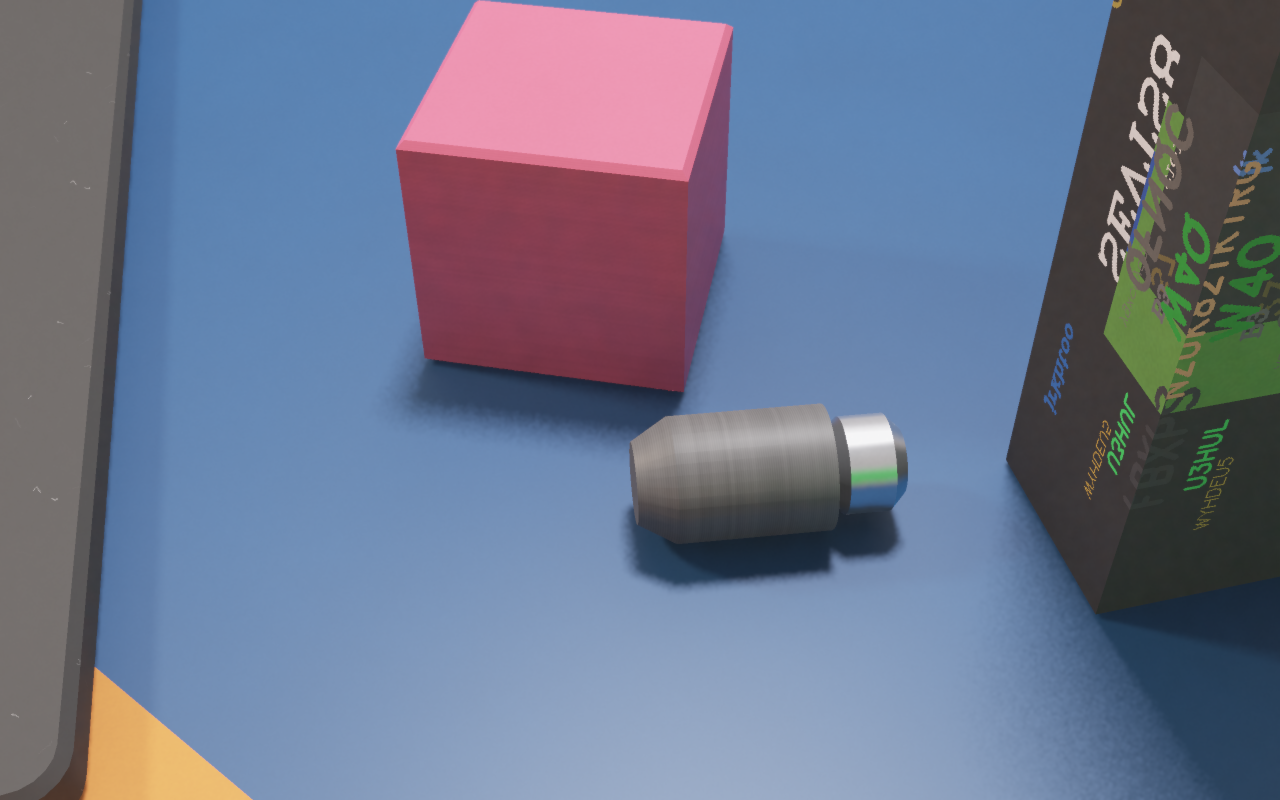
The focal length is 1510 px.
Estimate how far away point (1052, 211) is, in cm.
35.9
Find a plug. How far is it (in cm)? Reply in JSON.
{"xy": [763, 472], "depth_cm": 27.0}
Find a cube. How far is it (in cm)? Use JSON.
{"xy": [569, 192], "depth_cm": 28.3}
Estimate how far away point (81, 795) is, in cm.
24.6
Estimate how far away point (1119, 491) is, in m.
0.25
